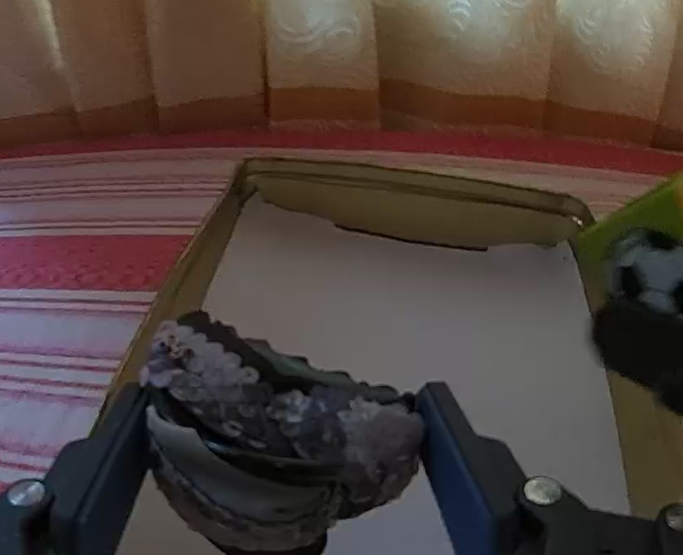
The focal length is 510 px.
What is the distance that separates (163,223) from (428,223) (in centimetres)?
16.2

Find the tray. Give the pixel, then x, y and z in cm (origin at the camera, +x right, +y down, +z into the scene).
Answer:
(406, 214), at (3.7, -3.5, 28.5)

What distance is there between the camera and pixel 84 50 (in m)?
0.330

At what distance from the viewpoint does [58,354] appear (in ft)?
0.706

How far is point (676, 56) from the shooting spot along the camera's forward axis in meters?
0.412

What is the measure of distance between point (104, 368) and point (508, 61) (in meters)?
0.385

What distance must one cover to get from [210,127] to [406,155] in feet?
0.537

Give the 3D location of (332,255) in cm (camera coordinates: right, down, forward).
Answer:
(-0.5, -1.2, 27.3)

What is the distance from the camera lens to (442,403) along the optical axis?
10.7 cm

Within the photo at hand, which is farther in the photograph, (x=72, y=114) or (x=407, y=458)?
(x=72, y=114)

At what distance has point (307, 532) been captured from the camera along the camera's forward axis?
9.3cm

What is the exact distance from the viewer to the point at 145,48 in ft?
1.135

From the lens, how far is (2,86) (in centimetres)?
33.7

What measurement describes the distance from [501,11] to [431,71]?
0.270ft

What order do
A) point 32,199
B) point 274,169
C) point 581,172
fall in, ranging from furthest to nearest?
point 581,172 > point 32,199 > point 274,169

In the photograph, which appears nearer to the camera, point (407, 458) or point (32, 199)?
point (407, 458)

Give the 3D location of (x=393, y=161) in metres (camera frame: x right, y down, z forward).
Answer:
(0.042, -0.090, 0.389)

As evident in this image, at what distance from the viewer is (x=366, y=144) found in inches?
15.96
